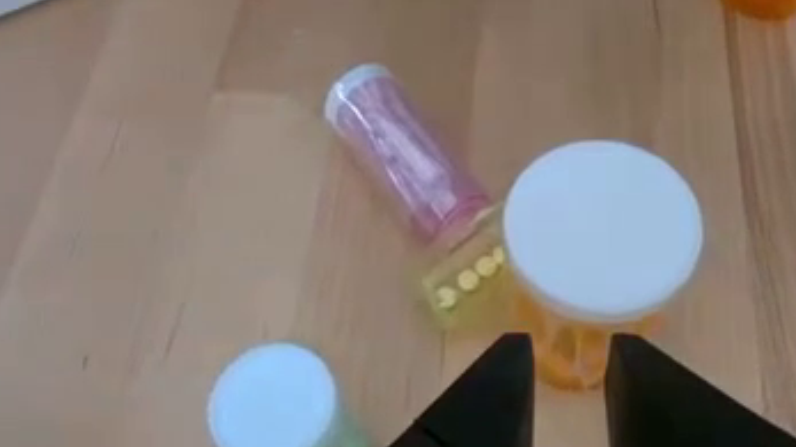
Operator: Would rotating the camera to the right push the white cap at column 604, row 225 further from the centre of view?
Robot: No
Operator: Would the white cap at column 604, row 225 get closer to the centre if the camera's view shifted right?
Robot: Yes
